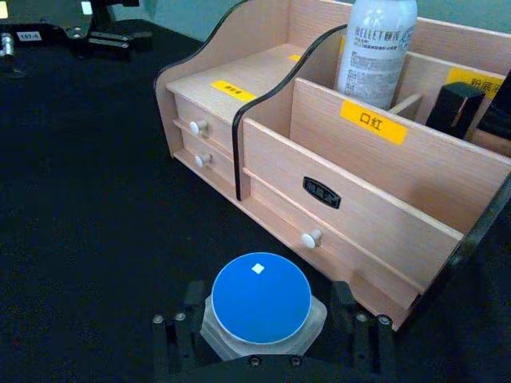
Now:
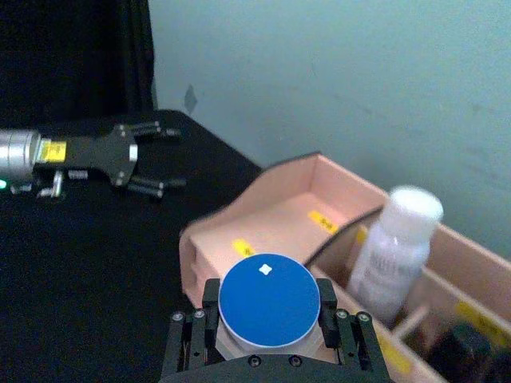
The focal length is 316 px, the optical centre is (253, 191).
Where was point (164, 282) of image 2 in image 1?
[153, 152]
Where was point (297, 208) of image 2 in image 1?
[277, 54]
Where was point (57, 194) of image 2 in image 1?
[8, 53]
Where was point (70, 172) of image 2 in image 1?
[19, 33]
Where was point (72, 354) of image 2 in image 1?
[71, 216]
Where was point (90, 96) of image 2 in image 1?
hidden
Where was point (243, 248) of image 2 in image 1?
[226, 86]
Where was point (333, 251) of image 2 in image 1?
[318, 63]
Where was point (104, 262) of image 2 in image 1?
[88, 145]
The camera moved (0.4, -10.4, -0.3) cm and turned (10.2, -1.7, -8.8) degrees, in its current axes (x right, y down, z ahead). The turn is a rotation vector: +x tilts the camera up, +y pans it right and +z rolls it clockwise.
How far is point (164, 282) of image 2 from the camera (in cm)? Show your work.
Same point in image 1: (153, 152)
Lens distortion: small
With the camera's turn undone = (153, 152) rotated by (-10.2, 1.7, 8.8) degrees = (167, 195)
Parallax in y = 195 - 282 = -87 px
Pixels from centre = 195 - 191 = 4 px
Depth = (focal length × move down - pixels from centre × move ahead) / parallax = (316 × (-10.4) - 4 × (-0.3)) / (-87) = (-3286.4 - (-1.2)) / (-87) = -3285.2 / (-87) = 37.8 cm
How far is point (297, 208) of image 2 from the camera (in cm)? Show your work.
Same point in image 1: (277, 54)
Lens distortion: small
With the camera's turn undone = (277, 54) rotated by (-10.2, 1.7, 8.8) degrees = (300, 122)
Parallax in y = 122 - 208 = -86 px
Pixels from centre = 122 - 191 = -69 px
Depth = (focal length × move down - pixels from centre × move ahead) / parallax = (316 × (-10.4) - (-69) × (-0.3)) / (-86) = (-3286.4 - 20.7) / (-86) = -3307.1 / (-86) = 38.5 cm
